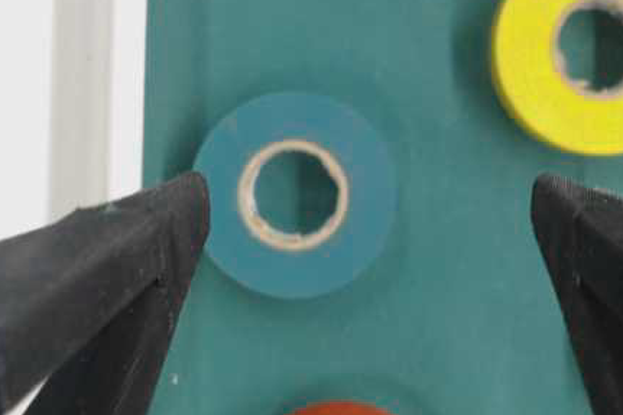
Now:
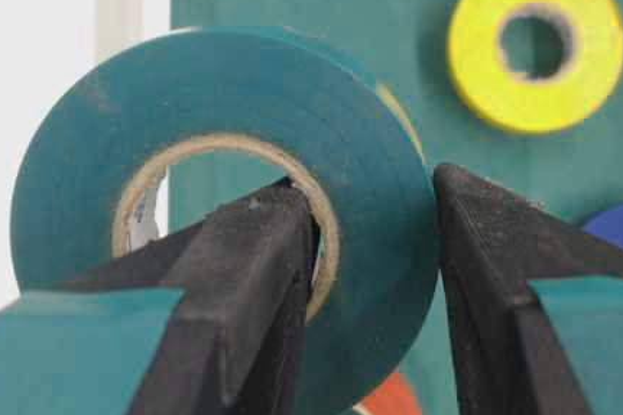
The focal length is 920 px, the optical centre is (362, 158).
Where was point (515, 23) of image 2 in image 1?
[575, 19]
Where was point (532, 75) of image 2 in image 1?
[594, 85]
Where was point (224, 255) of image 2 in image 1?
on the gripper
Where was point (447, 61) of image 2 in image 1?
[489, 63]
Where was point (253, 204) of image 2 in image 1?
on the gripper
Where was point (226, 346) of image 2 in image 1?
on the gripper
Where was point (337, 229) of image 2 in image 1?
moved
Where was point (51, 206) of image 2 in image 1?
out of view
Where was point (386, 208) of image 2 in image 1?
moved
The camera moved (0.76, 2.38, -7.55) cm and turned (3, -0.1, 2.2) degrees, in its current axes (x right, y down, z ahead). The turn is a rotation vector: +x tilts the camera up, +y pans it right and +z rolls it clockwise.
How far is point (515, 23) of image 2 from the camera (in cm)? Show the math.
Match in image 1: (575, 19)
Lens distortion: small
Corrected for the turn = (575, 19) rotated by (-3, 0.1, -2.2) degrees = (571, 60)
Disparity in x = 571 - 515 = 56 px
Pixels from centre = 571 - 362 = 209 px
Depth = (focal length · move right - pixels from centre · move ahead) / disparity = (920 · 0.76 - 209 · (-7.55)) / 56 = (699.2 - (-1577.95)) / 56 = 2277.15 / 56 = 40.7 cm
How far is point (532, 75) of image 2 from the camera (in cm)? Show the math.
Match in image 1: (594, 85)
Lens distortion: small
Corrected for the turn = (594, 85) rotated by (-3, 0.1, -2.2) degrees = (593, 124)
Disparity in x = 593 - 532 = 61 px
Pixels from centre = 593 - 362 = 231 px
Depth = (focal length · move right - pixels from centre · move ahead) / disparity = (920 · 0.76 - 231 · (-7.55)) / 61 = (699.2 - (-1744.05)) / 61 = 2443.25 / 61 = 40.1 cm
